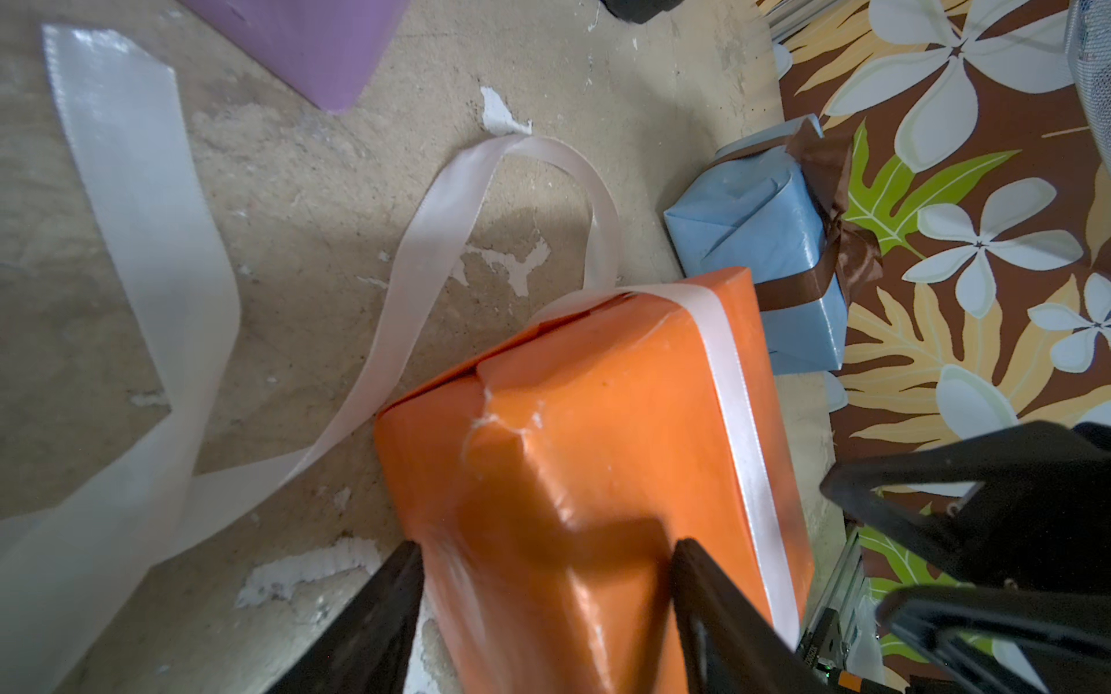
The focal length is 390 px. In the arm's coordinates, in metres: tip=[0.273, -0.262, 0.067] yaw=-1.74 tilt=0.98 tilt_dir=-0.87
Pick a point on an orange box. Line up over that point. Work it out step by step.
Orange box: pixel (557, 461)
Where the gripper would land: (553, 563)
Gap right in the picture: about -0.018 m
Gap up in the picture: about 0.024 m
Picture right, in the arm's axes = (cos(yaw), sin(yaw)) = (cos(-1.74), sin(-1.74)) = (-0.168, -0.986)
Picture up, in the arm's axes = (-sin(yaw), cos(yaw)) = (0.986, -0.168)
Move = gap right * picture right + gap up * picture up = -0.018 * (-0.168, -0.986) + 0.024 * (0.986, -0.168) = (0.027, 0.014) m
New position = tip + move = (0.273, -0.262) + (0.027, 0.014) = (0.300, -0.248) m
Distance to move = sqrt(0.027^2 + 0.014^2) = 0.030 m
Lined up before the move (within 0.02 m)? 0.030 >= 0.02, so no
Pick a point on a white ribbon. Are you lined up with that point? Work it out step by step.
White ribbon: pixel (117, 547)
Where the gripper would land: (553, 563)
Gap right in the picture: about -0.077 m
Gap up in the picture: about 0.007 m
Picture right, in the arm's axes = (cos(yaw), sin(yaw)) = (cos(-1.74), sin(-1.74)) = (-0.168, -0.986)
Picture up, in the arm's axes = (-sin(yaw), cos(yaw)) = (0.986, -0.168)
Move = gap right * picture right + gap up * picture up = -0.077 * (-0.168, -0.986) + 0.007 * (0.986, -0.168) = (0.020, 0.075) m
New position = tip + move = (0.273, -0.262) + (0.020, 0.075) = (0.293, -0.187) m
Distance to move = sqrt(0.020^2 + 0.075^2) = 0.078 m
Lined up (within 0.02 m)? 0.078 >= 0.02, so no
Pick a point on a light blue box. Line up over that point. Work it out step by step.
Light blue box: pixel (742, 220)
Where the gripper would land: (553, 563)
Gap right in the picture: about 0.162 m
Gap up in the picture: about 0.147 m
Picture right, in the arm's axes = (cos(yaw), sin(yaw)) = (cos(-1.74), sin(-1.74)) = (-0.168, -0.986)
Picture up, in the arm's axes = (-sin(yaw), cos(yaw)) = (0.986, -0.168)
Move = gap right * picture right + gap up * picture up = 0.162 * (-0.168, -0.986) + 0.147 * (0.986, -0.168) = (0.118, -0.184) m
New position = tip + move = (0.273, -0.262) + (0.118, -0.184) = (0.391, -0.446) m
Distance to move = sqrt(0.118^2 + (-0.184)^2) = 0.219 m
Lined up before the move (within 0.02 m)? 0.219 >= 0.02, so no
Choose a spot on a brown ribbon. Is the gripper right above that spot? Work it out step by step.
Brown ribbon: pixel (823, 155)
Where the gripper would land: (553, 563)
Gap right in the picture: about 0.171 m
Gap up in the picture: about 0.171 m
Picture right, in the arm's axes = (cos(yaw), sin(yaw)) = (cos(-1.74), sin(-1.74)) = (-0.168, -0.986)
Picture up, in the arm's axes = (-sin(yaw), cos(yaw)) = (0.986, -0.168)
Move = gap right * picture right + gap up * picture up = 0.171 * (-0.168, -0.986) + 0.171 * (0.986, -0.168) = (0.140, -0.197) m
New position = tip + move = (0.273, -0.262) + (0.140, -0.197) = (0.413, -0.459) m
Distance to move = sqrt(0.140^2 + (-0.197)^2) = 0.242 m
Lined up (within 0.02 m)? 0.242 >= 0.02, so no
